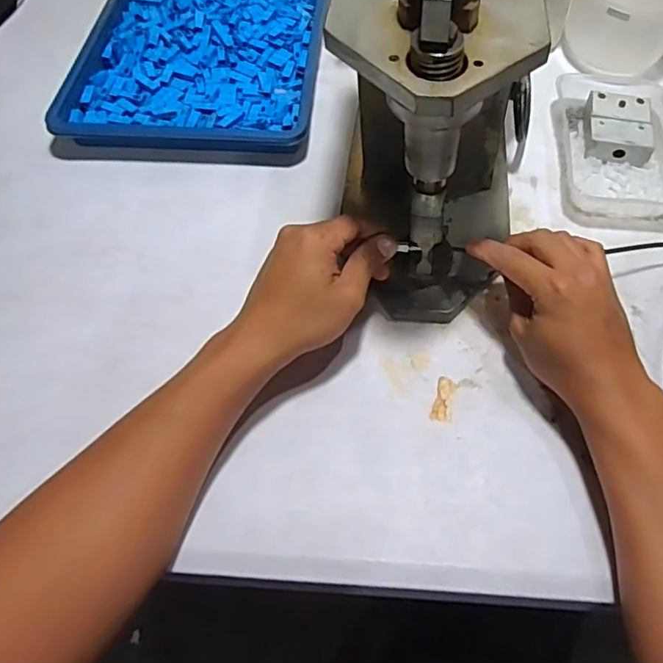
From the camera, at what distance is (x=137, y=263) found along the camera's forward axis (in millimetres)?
522

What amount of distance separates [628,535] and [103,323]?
40.5cm

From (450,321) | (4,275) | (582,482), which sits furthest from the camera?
(4,275)

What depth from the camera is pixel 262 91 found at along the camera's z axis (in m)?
0.577

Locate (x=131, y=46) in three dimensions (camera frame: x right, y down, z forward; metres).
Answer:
(-0.210, -0.307, 0.612)

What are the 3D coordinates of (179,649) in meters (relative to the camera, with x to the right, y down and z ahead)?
(-0.209, 0.459, 1.036)

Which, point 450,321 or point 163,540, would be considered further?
point 450,321

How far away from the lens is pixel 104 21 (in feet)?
2.021

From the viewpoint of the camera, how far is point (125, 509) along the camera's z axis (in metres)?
0.375

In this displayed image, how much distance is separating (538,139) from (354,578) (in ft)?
1.389

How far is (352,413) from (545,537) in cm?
15.5

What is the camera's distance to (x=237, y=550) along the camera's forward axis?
40.9 centimetres

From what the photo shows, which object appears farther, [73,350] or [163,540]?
[73,350]

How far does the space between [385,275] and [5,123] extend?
41.7 centimetres

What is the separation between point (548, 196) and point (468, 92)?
0.264m

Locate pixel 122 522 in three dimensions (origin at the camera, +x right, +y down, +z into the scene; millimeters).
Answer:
(-110, 100, 374)

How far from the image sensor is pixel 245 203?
1.787 ft

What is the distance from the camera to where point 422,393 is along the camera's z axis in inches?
17.52

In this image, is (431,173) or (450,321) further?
(450,321)

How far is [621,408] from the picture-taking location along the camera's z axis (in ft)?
1.169

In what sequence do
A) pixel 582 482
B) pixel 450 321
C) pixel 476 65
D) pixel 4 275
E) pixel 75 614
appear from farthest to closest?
pixel 4 275 > pixel 450 321 > pixel 582 482 > pixel 75 614 > pixel 476 65

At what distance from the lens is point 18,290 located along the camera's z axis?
0.511 m

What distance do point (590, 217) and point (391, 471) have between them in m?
0.292
